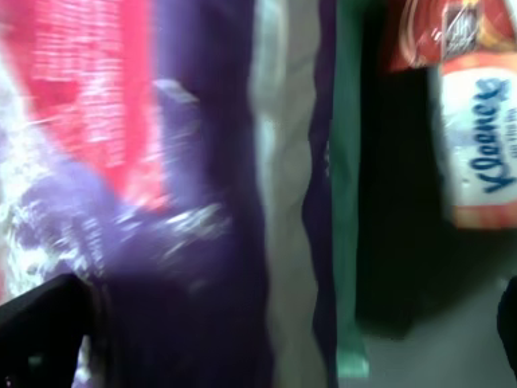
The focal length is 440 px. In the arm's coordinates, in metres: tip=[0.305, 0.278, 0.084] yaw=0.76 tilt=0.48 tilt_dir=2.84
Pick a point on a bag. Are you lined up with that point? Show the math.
Bag: pixel (108, 121)
Where the gripper would land: (284, 301)
Error right in the image ≈ -0.028 m
Error up in the image ≈ 0.039 m
Image right, in the arm's axes = (cos(yaw), sin(yaw)) = (cos(0.76), sin(0.76)) = (0.725, 0.689)
Image up, in the arm's axes = (-sin(yaw), cos(yaw)) = (-0.689, 0.725)
Move = error right × image right + error up × image up = -0.028 × (0.725, 0.689) + 0.039 × (-0.689, 0.725) = (-0.047, 0.009) m
Target = tip + move = (0.305, 0.278) + (-0.047, 0.009) = (0.258, 0.287) m
Length of the move = √((-0.047)² + 0.009²) = 0.048 m
Lined up (within 0.02 m)? 0.048 ≥ 0.02, so no
